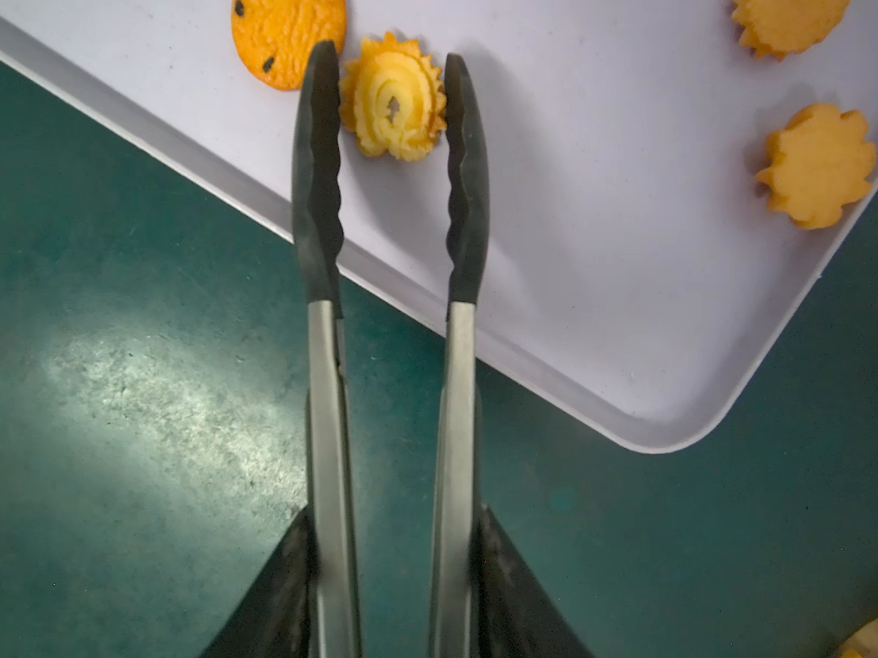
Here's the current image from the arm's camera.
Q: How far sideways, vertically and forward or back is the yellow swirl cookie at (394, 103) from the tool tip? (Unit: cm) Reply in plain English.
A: Travel 0.0 cm to the right, 9.4 cm up and 9.2 cm forward.
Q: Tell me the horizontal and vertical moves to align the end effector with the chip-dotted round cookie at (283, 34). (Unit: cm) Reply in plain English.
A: 4.0 cm to the left and 11.5 cm up should do it.
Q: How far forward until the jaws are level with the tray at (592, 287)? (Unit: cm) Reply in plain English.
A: Roughly 8.8 cm.
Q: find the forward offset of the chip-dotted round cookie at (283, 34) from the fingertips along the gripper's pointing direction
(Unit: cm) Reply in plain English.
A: Roughly 9.9 cm.
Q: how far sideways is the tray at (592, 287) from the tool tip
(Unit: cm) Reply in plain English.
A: Probably 8.6 cm to the right.
